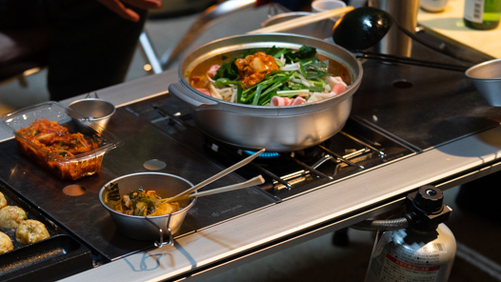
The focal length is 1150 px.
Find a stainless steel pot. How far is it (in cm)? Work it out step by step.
Pixel: (268, 117)
Opposite edges: (169, 90), (350, 104)
Size in the image = sqrt((350 - 169)^2 + (104 - 90)^2) = 182 px
Physical size: about 24.8 cm
Distance from the camera = focal length * physical size / size in the image = 1150 * 24.8 / 182 = 156.7 cm
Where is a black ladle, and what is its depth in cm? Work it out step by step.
Pixel: (375, 30)
Opposite edges: (336, 22), (472, 62)
Size in the image = sqrt((472 - 336)^2 + (62 - 22)^2) = 142 px
Physical size: about 21.5 cm
Distance from the camera = focal length * physical size / size in the image = 1150 * 21.5 / 142 = 174.1 cm
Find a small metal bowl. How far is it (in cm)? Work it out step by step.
Pixel: (150, 223)
Opposite edges: (102, 205), (192, 206)
Size in the image = sqrt((192 - 102)^2 + (206 - 205)^2) = 90 px
Physical size: about 11.4 cm
Distance from the camera = focal length * physical size / size in the image = 1150 * 11.4 / 90 = 145.7 cm
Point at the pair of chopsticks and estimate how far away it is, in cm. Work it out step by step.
Pixel: (410, 61)
Opposite edges: (354, 53), (467, 69)
Size in the image = sqrt((467 - 354)^2 + (69 - 53)^2) = 114 px
Physical size: about 17.6 cm
Distance from the camera = focal length * physical size / size in the image = 1150 * 17.6 / 114 = 177.5 cm
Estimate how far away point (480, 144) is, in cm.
165.7
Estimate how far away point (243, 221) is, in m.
1.503
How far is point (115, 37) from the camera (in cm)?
234.5
